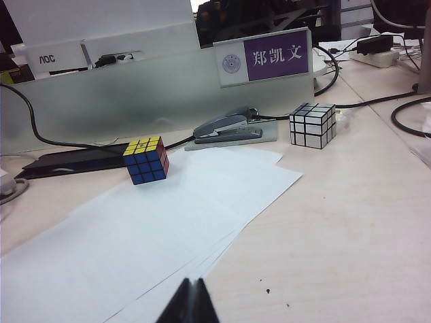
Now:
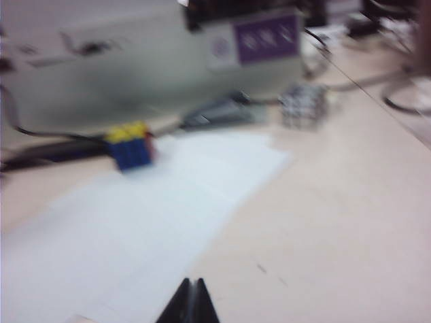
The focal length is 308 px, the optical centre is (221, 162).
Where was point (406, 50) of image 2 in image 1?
[418, 70]
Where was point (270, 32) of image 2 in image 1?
[280, 49]
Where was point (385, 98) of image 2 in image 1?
[393, 119]
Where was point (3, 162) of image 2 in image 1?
[22, 167]
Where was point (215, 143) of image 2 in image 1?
[225, 158]
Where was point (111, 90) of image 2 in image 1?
[126, 101]
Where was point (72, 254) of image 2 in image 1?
[86, 265]
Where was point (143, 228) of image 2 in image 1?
[154, 242]
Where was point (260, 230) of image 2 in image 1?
[266, 249]
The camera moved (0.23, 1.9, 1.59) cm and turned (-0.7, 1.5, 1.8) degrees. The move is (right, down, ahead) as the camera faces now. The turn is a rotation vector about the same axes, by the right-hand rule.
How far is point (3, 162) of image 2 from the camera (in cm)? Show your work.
Match in image 1: (22, 167)
Lens distortion: small
With the camera's turn undone = (22, 167) rotated by (0.7, -1.5, -1.8) degrees = (11, 170)
Shift in x = 11 - 3 = 8 px, too small to triangulate
Estimated depth ≈ 60.9 cm
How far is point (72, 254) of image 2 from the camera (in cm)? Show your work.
Match in image 1: (86, 265)
Lens distortion: small
With the camera's turn undone = (86, 265) rotated by (0.7, -1.5, -1.8) degrees = (80, 266)
Shift in y = 266 - 254 = 12 px
Pixels from centre = 266 - 162 = 104 px
Depth = (focal length · move down - pixels from centre · move ahead) / shift = (308 · 1.9 - 104 · 1.59) / 12 = (585.2 - 165.36) / 12 = 419.84 / 12 = 35.0 cm
